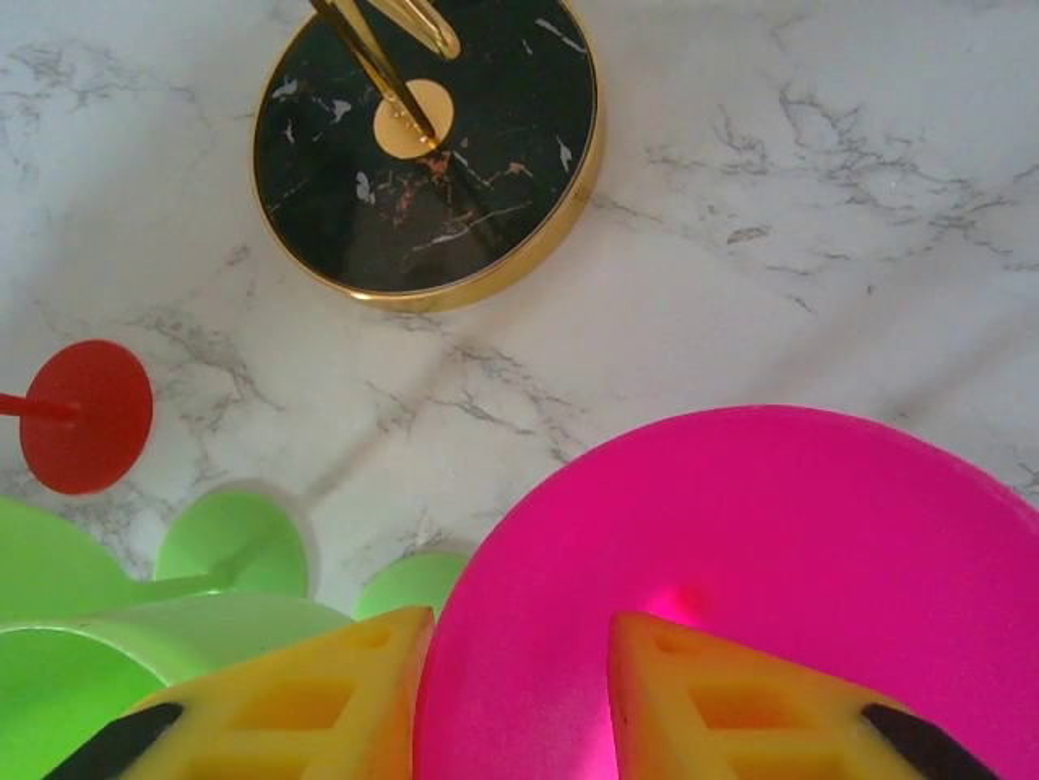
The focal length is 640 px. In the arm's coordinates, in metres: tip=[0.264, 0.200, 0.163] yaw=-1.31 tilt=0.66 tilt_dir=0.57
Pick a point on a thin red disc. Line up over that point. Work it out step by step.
Thin red disc: pixel (81, 455)
Spot straight below the gripper: (523, 642)
Offset right in the picture ≈ -0.248 m
Offset up in the picture ≈ 0.047 m
Picture right, in the arm's axes = (cos(yaw), sin(yaw)) = (cos(-1.31), sin(-1.31)) = (0.258, -0.966)
Picture up, in the arm's axes = (-sin(yaw), cos(yaw)) = (0.966, 0.258)
Move = offset right × picture right + offset up × picture up = -0.248 × (0.258, -0.966) + 0.047 × (0.966, 0.258) = (-0.019, 0.252) m
Goal = tip + move = (0.264, 0.200) + (-0.019, 0.252) = (0.245, 0.452) m
Distance to move = √((-0.019)² + 0.252²) = 0.253 m
Lined up already (within 0.02 m)? 0.253 ≥ 0.02, so no
